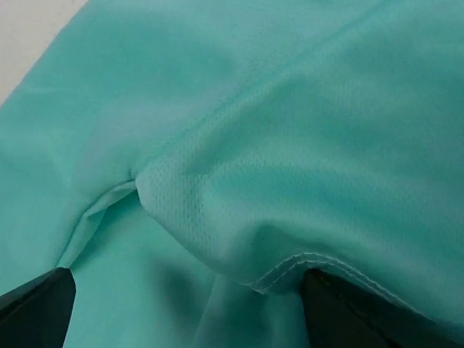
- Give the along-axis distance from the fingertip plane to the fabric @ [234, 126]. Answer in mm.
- 27 mm or so.
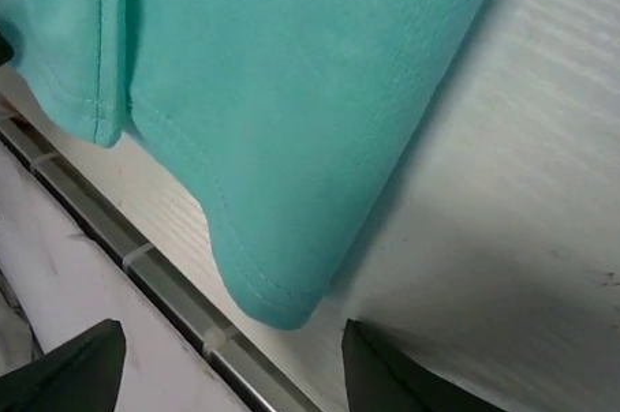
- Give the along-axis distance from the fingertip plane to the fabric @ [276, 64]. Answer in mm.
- 30 mm or so.
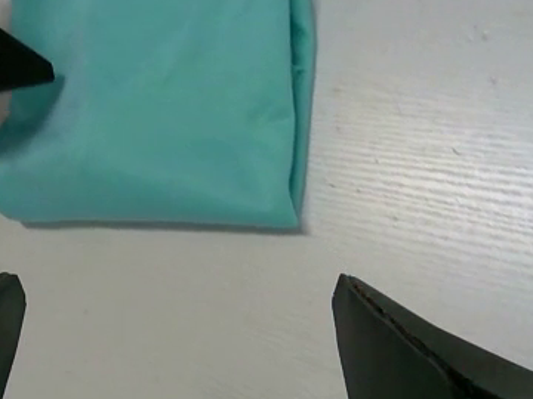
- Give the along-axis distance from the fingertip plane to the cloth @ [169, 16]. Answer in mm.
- 241 mm or so.
